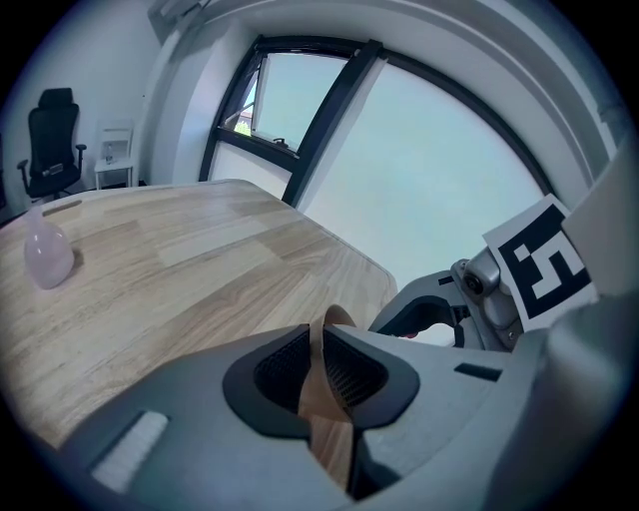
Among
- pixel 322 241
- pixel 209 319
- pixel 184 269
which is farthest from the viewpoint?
pixel 322 241

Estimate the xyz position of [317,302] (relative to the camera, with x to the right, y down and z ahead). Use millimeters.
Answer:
(-2, 91, 261)

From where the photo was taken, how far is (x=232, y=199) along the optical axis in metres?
0.425

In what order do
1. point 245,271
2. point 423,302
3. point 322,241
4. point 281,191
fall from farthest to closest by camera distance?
1. point 281,191
2. point 322,241
3. point 245,271
4. point 423,302

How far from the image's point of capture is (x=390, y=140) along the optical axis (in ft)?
2.145

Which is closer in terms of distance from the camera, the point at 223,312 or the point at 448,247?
the point at 223,312

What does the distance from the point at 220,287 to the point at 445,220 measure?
1.011m

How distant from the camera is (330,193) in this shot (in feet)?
2.875

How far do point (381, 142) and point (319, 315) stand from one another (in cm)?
89.7

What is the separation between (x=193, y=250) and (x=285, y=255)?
0.593ft

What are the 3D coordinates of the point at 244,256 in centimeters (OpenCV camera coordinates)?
(-13.8, 0.9, 26.4)

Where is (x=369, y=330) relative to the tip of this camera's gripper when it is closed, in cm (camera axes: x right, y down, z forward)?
(4.5, 2.7, 3.0)

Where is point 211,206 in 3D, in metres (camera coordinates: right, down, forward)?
(-0.281, -0.122, 0.339)

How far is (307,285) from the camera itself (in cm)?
28.5

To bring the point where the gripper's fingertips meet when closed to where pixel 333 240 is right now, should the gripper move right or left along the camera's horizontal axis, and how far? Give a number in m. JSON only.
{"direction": "right", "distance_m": 0.049}

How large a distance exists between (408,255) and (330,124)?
862mm

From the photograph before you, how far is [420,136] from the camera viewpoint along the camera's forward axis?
58.8 centimetres

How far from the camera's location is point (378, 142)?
680 millimetres

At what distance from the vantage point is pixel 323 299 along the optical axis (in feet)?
0.904

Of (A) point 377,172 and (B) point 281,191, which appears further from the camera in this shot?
(B) point 281,191

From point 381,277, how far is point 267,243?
1.248ft

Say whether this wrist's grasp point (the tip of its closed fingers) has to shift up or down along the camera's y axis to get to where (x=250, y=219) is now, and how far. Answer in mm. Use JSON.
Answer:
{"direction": "up", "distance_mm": 144}

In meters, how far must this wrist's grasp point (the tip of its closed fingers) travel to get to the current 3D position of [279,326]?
0.113

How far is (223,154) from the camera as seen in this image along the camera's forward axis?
100.2 centimetres

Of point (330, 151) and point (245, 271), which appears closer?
point (245, 271)

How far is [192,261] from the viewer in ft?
0.640

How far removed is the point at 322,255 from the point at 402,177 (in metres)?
0.672
